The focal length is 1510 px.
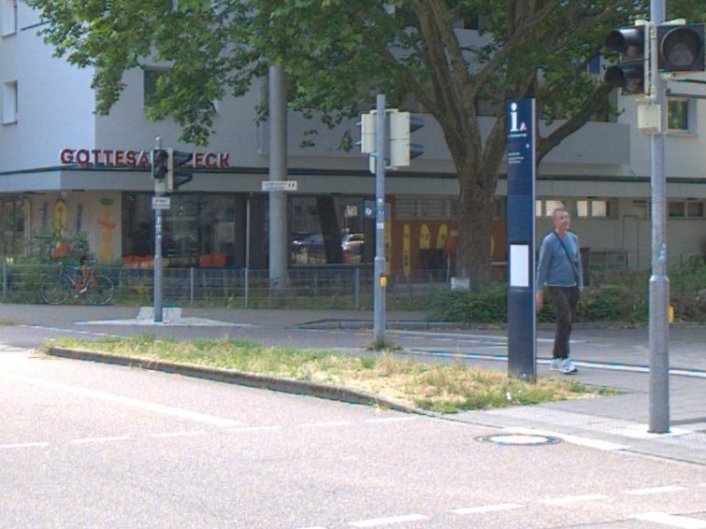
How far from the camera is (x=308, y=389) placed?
15.6 meters

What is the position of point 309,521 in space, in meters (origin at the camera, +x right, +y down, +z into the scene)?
(-0.25, 1.41, 8.72)

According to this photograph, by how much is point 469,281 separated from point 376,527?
21856mm

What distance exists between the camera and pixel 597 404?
46.9 feet

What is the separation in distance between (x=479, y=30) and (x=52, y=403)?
40.0 metres

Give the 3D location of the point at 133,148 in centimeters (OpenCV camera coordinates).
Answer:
(-646, -325, 4398)

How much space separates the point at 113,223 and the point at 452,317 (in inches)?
678

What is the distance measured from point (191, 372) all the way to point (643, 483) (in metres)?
8.36

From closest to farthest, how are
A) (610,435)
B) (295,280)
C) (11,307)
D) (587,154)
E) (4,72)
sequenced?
1. (610,435)
2. (11,307)
3. (295,280)
4. (4,72)
5. (587,154)

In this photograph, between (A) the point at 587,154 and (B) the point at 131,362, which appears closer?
(B) the point at 131,362

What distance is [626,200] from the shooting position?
2165 inches

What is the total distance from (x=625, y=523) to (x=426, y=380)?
683 cm

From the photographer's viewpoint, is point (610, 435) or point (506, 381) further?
point (506, 381)

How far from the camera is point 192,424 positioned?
42.7 feet

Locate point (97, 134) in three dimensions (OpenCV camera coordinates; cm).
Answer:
(-739, -359, 4335)

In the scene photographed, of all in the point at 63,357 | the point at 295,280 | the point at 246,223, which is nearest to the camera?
the point at 63,357

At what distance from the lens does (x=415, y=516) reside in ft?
29.2

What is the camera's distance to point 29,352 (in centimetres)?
2147

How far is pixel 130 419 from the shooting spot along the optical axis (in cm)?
1340

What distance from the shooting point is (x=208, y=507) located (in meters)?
9.20

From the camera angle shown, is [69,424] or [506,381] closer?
[69,424]

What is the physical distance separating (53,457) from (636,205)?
46833 millimetres

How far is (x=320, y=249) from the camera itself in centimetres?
5217
